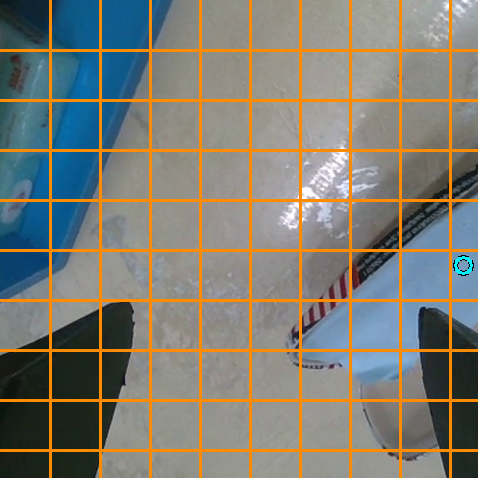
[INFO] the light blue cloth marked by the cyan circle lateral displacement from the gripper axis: right by 8.7 centimeters
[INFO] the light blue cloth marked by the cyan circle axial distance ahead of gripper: 6.2 centimeters
